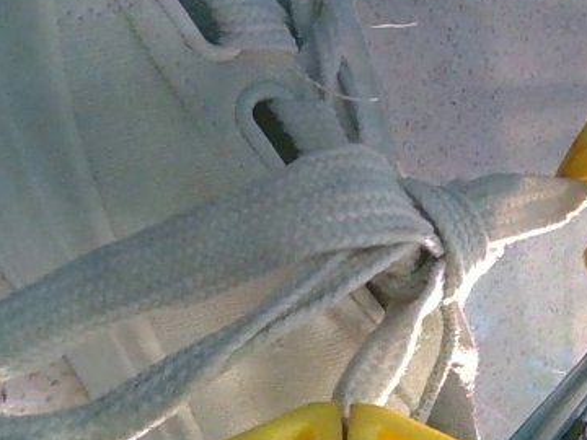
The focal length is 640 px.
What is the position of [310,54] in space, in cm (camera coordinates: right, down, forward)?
(0.4, -3.2, 12.4)

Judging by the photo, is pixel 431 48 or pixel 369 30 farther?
pixel 431 48

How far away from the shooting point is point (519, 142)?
1.190ft

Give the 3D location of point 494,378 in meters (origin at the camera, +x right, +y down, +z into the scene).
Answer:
(0.122, 0.096, 0.377)

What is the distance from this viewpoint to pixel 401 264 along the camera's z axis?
0.109 meters

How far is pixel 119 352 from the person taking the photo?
0.146 metres

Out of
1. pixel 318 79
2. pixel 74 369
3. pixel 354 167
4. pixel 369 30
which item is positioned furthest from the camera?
pixel 369 30

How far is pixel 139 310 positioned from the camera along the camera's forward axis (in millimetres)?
95

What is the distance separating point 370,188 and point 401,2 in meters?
0.178

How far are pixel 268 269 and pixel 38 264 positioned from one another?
60 millimetres

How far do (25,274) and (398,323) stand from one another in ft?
0.266

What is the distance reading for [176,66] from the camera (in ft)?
0.381

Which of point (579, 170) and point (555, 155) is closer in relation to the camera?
point (579, 170)

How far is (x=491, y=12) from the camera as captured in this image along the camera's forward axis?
0.315 meters

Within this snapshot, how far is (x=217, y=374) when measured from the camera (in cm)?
8.8

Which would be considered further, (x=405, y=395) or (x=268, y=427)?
(x=405, y=395)

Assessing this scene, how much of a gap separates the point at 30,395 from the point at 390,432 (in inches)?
4.26

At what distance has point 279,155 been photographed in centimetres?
12.2

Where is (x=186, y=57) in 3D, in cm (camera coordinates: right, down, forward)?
(-1.9, -3.0, 11.7)

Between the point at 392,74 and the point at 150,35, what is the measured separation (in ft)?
0.515

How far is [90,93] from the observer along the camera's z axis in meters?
0.112

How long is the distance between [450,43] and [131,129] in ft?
0.693

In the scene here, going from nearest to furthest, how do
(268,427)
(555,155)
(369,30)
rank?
(268,427), (369,30), (555,155)
